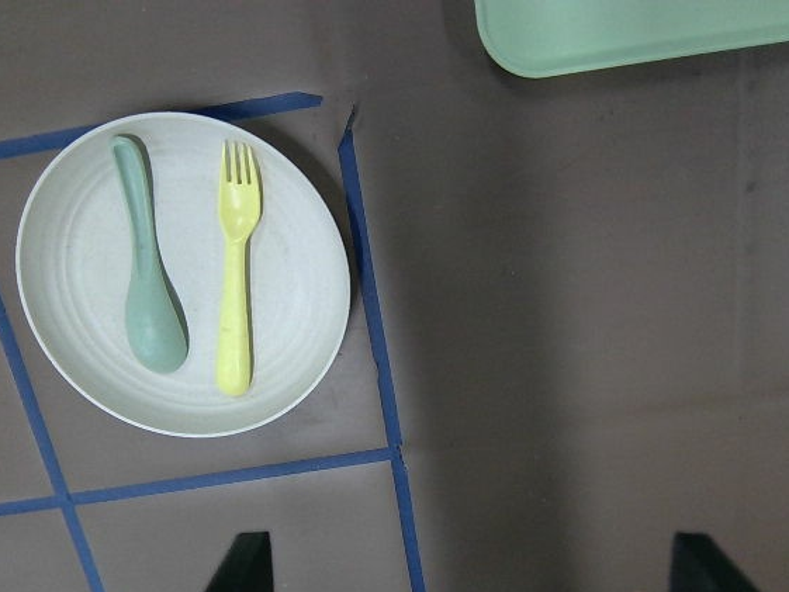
**Question:** Across, is the plate near 294,281 bigger than 40cm?
a. Yes b. No
**Answer:** b

